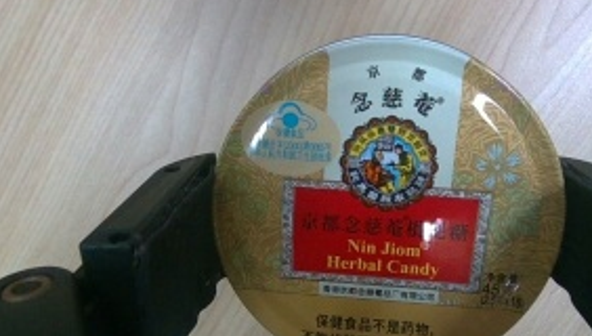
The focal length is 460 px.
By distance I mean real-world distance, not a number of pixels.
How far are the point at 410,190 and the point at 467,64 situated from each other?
2.5 cm

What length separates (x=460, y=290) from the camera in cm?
8.5

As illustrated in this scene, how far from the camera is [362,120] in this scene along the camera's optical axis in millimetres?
82

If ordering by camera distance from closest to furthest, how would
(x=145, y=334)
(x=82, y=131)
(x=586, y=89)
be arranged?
(x=145, y=334) < (x=586, y=89) < (x=82, y=131)

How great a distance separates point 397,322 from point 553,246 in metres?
0.033

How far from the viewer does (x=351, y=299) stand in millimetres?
89

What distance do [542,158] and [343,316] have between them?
49 millimetres

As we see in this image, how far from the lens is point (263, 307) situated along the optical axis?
93mm

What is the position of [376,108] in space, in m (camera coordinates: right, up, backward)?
(0.015, 0.011, -0.081)

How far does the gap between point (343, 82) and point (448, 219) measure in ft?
0.104

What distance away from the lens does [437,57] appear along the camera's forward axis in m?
0.077

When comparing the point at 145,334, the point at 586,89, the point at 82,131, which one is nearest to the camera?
the point at 145,334

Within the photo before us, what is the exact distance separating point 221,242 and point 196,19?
0.453 feet

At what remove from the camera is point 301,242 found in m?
0.089

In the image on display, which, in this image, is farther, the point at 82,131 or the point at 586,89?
the point at 82,131

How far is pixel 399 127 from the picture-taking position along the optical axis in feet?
0.265

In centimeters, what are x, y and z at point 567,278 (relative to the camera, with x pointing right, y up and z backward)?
(5.3, -2.2, -8.4)

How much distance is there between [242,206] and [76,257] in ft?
0.571

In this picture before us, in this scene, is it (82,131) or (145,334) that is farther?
(82,131)

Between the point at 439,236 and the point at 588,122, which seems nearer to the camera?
the point at 439,236

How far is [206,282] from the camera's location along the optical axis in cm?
9.1

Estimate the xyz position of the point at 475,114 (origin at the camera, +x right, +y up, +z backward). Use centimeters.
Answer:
(3.2, 1.0, -7.8)

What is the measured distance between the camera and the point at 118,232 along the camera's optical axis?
0.071 metres
